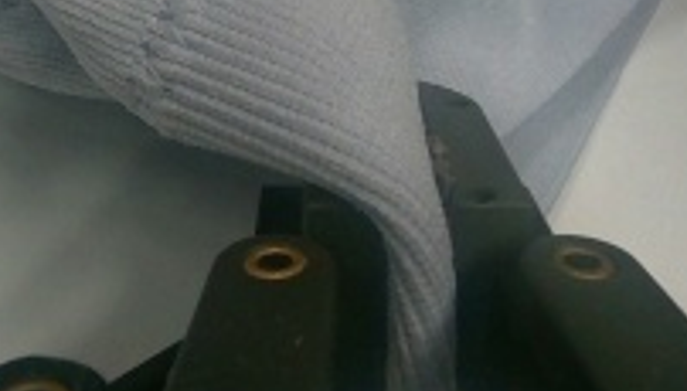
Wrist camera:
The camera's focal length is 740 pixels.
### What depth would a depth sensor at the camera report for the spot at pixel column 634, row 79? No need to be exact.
The spot at pixel column 634, row 79 sits about 0.16 m away.

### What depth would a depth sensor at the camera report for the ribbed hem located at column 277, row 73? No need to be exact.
The ribbed hem located at column 277, row 73 sits about 0.09 m away.

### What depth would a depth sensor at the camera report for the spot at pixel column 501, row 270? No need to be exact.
The spot at pixel column 501, row 270 sits about 0.08 m away.

